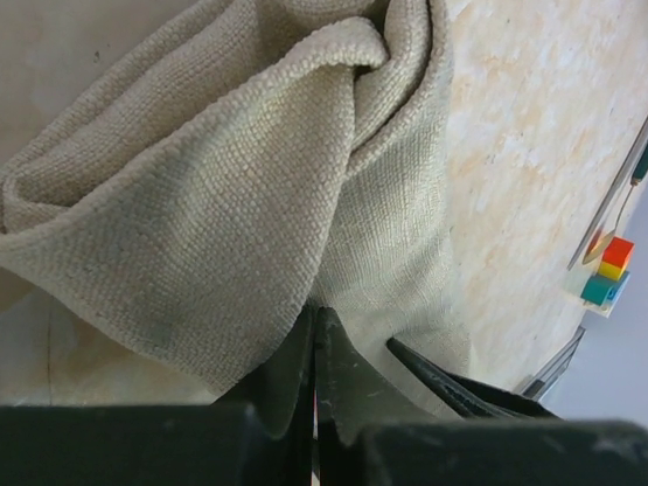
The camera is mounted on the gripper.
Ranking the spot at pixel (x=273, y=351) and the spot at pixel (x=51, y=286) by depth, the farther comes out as the spot at pixel (x=273, y=351).
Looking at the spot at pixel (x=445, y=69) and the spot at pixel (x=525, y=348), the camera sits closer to the spot at pixel (x=445, y=69).
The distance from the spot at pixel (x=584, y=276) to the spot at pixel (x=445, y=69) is 554 millimeters.
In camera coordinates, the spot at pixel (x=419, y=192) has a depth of 129 millimeters.
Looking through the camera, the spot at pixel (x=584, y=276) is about 584 millimeters away.
